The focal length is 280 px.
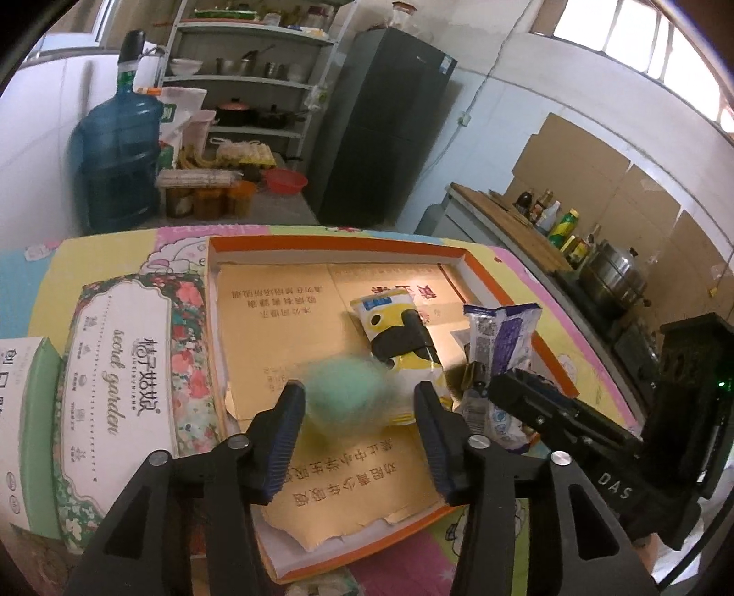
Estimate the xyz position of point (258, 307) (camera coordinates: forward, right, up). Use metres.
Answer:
(0.208, -0.079, 0.005)

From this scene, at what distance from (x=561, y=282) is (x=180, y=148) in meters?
1.52

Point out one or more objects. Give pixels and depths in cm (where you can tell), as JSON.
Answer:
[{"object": "fuzzy mint-green ball", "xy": [347, 399]}, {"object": "shallow orange-rimmed box", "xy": [477, 266], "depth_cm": 33.3}, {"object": "blue water jug", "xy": [115, 156]}, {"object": "white-green box", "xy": [23, 413]}, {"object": "dark fridge", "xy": [390, 129], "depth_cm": 159.6}, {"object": "yellow-and-black packet", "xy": [402, 339], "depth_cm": 18.8}]

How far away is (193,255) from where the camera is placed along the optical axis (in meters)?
0.23

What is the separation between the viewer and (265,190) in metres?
0.97

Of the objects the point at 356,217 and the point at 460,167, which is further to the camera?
the point at 356,217

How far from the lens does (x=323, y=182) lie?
1.79 m

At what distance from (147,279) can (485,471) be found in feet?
0.56

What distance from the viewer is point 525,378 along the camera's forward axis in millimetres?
157

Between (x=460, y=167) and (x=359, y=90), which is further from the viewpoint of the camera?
(x=460, y=167)

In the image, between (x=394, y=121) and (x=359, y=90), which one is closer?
(x=359, y=90)

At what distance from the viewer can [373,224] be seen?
7.326ft

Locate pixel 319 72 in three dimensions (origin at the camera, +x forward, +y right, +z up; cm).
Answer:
(134.6, -27.7, 159.6)

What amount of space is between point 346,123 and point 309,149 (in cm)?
48.0

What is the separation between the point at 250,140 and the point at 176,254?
1.77 metres

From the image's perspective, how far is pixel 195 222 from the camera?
0.72m

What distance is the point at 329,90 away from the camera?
1569mm

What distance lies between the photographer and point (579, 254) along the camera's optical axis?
1.04m
